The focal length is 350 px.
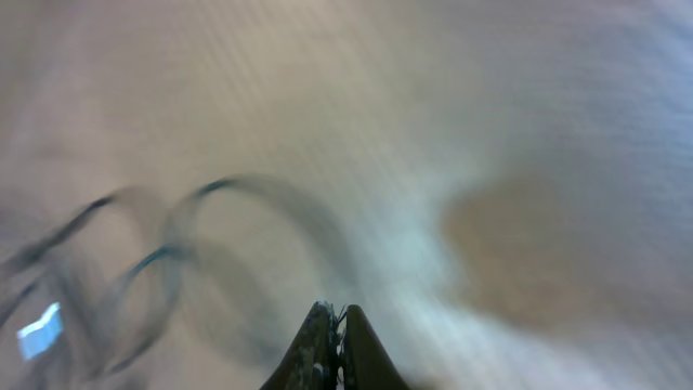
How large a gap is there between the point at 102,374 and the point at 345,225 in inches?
11.58

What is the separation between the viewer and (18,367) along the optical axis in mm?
398

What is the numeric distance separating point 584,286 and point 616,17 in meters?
0.098

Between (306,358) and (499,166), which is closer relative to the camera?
(306,358)

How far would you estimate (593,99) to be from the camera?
4.98 inches

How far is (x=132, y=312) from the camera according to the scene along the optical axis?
0.280 meters

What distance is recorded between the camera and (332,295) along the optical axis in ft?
0.613

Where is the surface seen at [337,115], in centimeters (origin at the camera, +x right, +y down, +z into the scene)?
(-0.3, -3.9, 17.6)

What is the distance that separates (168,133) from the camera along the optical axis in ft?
0.781

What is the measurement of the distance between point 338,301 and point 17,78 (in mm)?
345

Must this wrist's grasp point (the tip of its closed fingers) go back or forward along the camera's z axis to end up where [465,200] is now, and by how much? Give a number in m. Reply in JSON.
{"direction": "forward", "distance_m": 0.056}

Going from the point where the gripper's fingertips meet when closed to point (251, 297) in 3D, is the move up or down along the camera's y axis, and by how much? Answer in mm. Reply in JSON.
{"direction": "down", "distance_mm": 29}

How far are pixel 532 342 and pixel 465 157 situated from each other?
0.266 feet

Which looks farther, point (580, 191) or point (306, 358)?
point (580, 191)

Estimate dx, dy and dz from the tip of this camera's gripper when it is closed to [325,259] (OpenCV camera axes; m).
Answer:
(-0.009, 0.000, 0.092)

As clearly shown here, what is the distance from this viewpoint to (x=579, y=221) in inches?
5.18

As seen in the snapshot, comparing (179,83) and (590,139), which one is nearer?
(590,139)

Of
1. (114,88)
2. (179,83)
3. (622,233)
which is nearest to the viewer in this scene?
(622,233)

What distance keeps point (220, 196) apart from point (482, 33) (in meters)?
0.169

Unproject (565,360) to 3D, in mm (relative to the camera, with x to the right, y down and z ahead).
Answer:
(88, 66, 138)

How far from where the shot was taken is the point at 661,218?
12.1 cm

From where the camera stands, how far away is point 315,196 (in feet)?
0.612

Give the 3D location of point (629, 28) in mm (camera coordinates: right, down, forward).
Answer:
(99, -57, 120)

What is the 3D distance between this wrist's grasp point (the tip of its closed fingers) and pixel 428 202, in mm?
80

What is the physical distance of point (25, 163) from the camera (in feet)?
1.129

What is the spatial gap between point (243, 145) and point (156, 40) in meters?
0.105

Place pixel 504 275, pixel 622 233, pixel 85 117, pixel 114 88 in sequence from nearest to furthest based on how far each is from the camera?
pixel 622 233 → pixel 504 275 → pixel 114 88 → pixel 85 117
